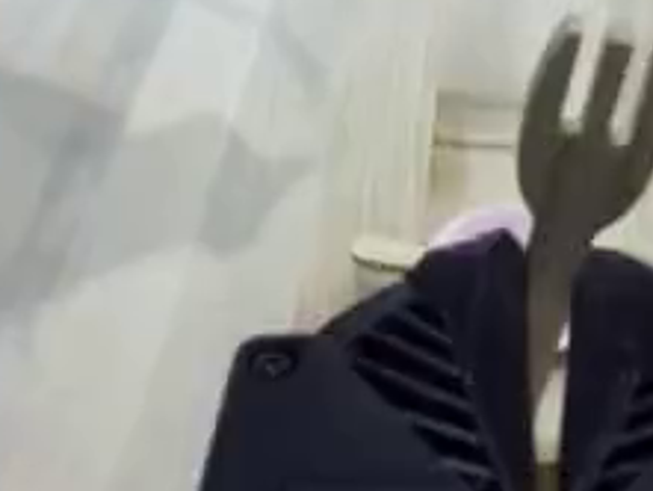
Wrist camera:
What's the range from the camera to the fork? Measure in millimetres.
197 millimetres

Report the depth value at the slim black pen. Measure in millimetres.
The camera can't see the slim black pen from here.

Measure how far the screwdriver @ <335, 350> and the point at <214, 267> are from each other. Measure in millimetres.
I can't find the screwdriver in this picture.

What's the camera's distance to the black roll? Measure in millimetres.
This photo doesn't show any black roll.

